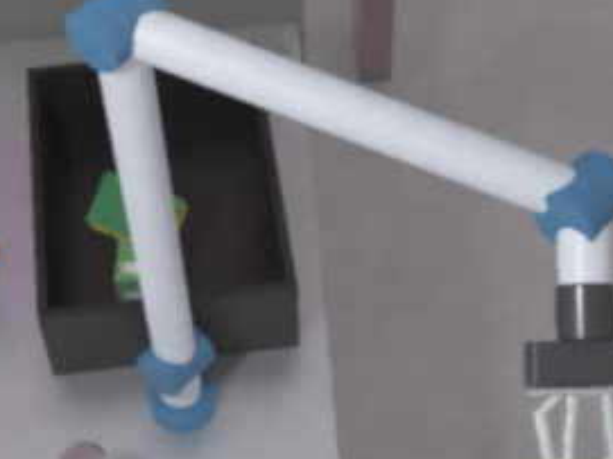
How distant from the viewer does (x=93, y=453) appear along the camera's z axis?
5.035 ft

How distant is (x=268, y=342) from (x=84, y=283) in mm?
253

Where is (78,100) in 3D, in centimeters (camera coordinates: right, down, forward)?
(-30.2, -17.0, 194.7)

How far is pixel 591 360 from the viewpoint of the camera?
123.7cm

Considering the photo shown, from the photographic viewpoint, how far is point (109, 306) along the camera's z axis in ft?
5.478

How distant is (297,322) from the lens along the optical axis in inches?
68.33

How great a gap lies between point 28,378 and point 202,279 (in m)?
0.251

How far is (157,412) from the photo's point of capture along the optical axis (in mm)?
1684

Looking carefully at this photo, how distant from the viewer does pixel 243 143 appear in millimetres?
1976

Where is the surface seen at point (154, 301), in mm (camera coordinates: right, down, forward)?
(-158, 75, 1523)

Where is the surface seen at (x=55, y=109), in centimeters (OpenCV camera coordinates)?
(-33.3, -15.9, 195.4)

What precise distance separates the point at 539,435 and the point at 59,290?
2.562 ft

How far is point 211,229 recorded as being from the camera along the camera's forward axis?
6.189ft

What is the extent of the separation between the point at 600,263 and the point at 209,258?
28.35 inches

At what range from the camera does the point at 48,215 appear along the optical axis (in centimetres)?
182.5

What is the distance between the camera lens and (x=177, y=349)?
159.2 cm
